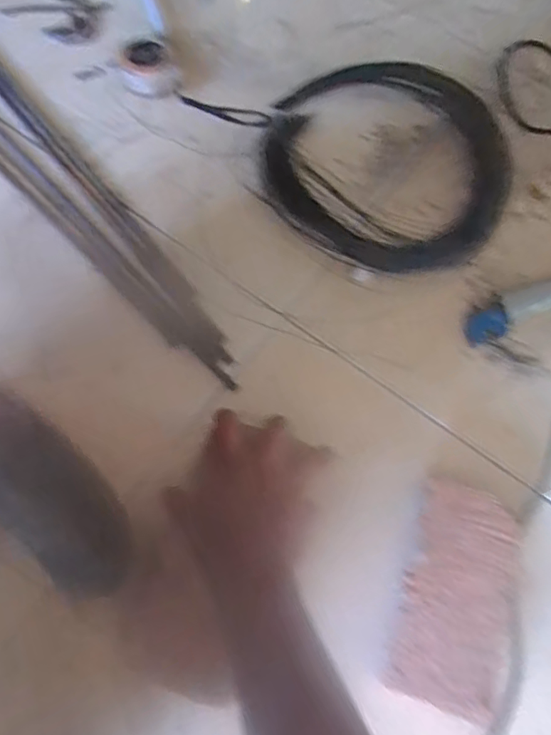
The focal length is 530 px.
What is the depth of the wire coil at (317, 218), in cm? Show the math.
Endpoints: (261, 167), (511, 167)
Actual span ~ 29.7 cm
Apparent span = 511 - 261 = 250 px
Depth = focal length * actual span / apparent span = 530 * 29.7 / 250 = 63.0 cm
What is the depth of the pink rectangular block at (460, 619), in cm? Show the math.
Endpoints: (481, 491), (437, 708)
Actual span ~ 19.5 cm
Apparent span = sqrt((481 - 437)**2 + (708 - 491)**2) = 221 px
Depth = focal length * actual span / apparent span = 530 * 19.5 / 221 = 46.8 cm
